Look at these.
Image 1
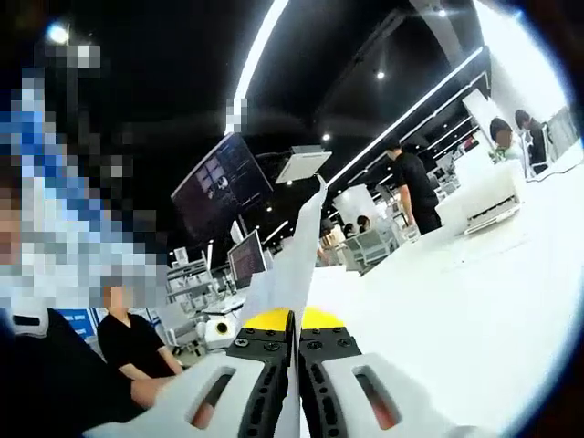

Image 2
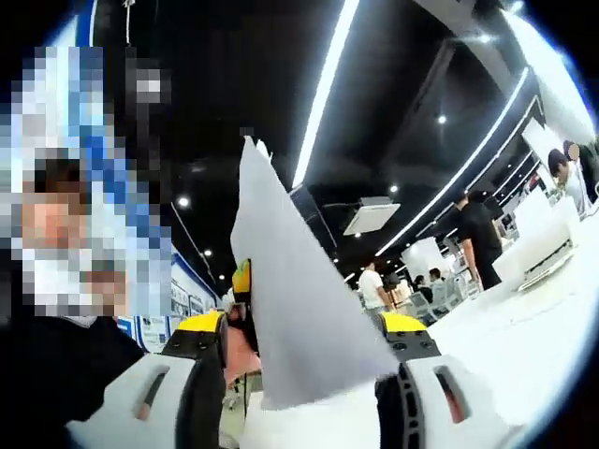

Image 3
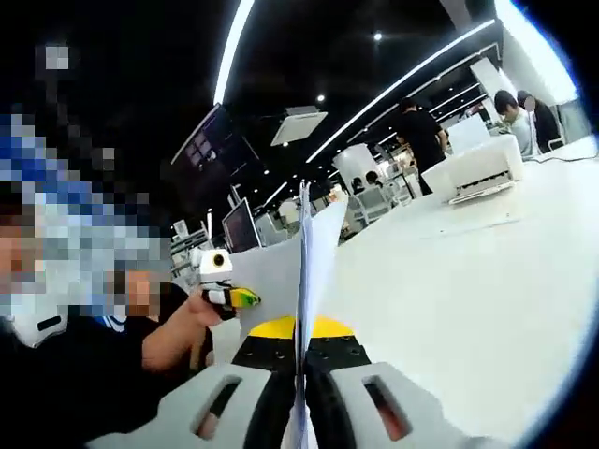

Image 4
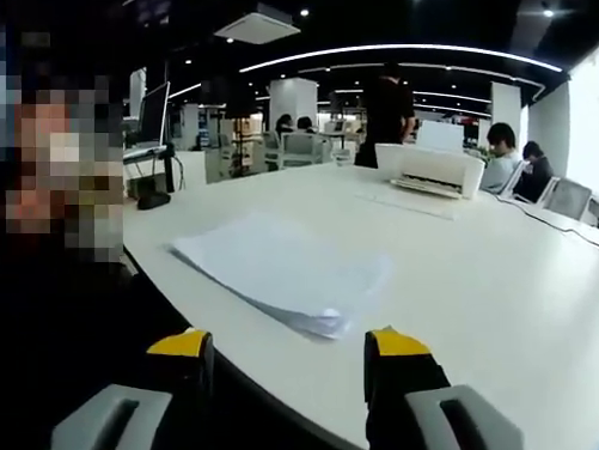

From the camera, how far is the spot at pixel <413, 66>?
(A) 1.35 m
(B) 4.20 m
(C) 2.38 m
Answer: B
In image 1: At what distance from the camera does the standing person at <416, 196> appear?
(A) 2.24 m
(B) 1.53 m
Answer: B
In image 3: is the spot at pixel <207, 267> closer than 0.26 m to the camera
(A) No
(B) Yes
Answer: A
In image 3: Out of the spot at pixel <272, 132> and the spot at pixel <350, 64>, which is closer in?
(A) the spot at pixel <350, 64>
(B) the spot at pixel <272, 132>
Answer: A
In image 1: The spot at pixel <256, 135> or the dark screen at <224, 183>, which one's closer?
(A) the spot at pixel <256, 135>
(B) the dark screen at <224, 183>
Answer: B
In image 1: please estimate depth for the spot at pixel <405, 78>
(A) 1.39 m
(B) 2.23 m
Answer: B
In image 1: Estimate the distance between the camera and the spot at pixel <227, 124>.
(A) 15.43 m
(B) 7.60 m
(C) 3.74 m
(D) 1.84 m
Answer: D
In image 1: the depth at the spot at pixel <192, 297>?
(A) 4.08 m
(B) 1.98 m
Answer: A
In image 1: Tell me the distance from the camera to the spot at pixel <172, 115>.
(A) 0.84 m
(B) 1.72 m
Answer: B
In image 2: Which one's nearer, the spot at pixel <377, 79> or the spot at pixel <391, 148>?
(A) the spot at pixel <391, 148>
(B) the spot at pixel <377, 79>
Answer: B
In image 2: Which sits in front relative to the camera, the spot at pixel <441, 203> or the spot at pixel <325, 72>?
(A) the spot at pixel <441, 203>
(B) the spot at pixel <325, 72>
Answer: B
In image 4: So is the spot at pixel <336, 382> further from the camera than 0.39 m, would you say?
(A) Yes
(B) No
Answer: B
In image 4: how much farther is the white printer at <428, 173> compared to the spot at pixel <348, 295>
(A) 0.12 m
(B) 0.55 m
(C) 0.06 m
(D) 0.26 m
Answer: B
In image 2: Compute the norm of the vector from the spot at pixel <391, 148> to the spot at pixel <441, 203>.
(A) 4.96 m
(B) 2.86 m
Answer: B
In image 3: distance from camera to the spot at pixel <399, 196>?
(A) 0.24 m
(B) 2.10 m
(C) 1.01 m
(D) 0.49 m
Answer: C
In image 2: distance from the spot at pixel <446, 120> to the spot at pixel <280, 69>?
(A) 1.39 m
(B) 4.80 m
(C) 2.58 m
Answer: C
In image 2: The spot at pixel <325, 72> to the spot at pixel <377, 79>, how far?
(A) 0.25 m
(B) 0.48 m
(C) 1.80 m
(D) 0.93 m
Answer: D
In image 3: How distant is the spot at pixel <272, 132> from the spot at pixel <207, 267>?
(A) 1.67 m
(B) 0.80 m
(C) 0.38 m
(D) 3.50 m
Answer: D
